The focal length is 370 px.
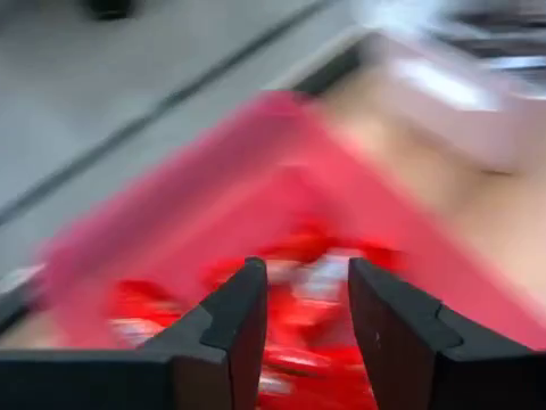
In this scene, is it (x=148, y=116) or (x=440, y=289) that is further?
(x=148, y=116)

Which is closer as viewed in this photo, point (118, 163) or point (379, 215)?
point (379, 215)

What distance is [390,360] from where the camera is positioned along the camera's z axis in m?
0.076

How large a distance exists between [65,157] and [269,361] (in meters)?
1.539

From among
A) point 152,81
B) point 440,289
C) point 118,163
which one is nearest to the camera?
point 440,289

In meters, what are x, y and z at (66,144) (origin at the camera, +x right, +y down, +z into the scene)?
(-0.853, -0.251, 1.518)

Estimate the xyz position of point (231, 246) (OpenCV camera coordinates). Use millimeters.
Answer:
(-30, 30, 262)

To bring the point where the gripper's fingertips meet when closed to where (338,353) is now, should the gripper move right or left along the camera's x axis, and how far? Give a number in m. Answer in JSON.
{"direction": "right", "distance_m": 0.025}

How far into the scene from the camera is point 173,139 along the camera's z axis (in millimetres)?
1414

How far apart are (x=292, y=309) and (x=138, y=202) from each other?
0.367 feet

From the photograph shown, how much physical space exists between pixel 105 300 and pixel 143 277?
3.3cm

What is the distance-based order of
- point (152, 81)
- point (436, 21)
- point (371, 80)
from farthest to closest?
point (152, 81) → point (371, 80) → point (436, 21)

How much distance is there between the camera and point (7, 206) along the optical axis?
1.413 meters

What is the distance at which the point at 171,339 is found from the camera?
0.197 ft

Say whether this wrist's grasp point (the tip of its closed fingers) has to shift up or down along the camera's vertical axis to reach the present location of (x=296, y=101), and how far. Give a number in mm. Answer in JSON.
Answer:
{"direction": "up", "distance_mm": 83}

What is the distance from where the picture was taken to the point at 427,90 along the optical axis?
24.2cm

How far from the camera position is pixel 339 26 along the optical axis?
1527 millimetres

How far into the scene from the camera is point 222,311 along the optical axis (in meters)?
0.071

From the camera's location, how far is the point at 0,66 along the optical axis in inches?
76.18

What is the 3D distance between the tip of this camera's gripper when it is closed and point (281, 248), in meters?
0.126

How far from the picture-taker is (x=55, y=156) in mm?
1496

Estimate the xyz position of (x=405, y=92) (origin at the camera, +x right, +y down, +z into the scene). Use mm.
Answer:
(95, -80, 263)

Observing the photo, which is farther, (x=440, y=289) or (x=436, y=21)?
(x=436, y=21)

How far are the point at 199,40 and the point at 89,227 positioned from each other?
5.403ft

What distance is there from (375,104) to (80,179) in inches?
54.59

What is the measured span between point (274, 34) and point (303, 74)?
54.91 inches

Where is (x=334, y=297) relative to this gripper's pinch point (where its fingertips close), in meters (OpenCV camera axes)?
(0.025, 0.034, 0.104)
